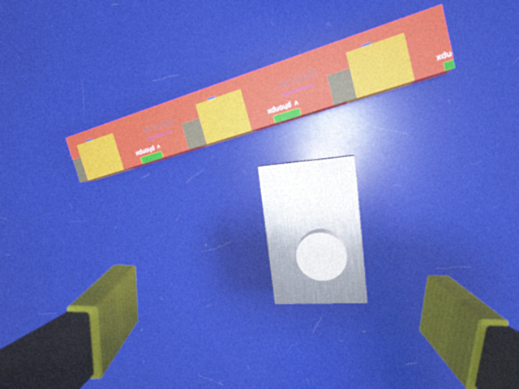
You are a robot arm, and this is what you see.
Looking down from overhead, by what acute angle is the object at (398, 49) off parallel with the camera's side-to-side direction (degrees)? 16
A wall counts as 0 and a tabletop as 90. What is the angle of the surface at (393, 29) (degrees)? 90
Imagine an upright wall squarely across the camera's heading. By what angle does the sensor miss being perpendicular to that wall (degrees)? 15
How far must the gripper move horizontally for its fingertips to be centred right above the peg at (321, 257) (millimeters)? 16
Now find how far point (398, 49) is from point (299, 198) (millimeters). 102
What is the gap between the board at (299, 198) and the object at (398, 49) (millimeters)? 23
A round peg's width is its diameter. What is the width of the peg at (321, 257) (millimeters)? 30
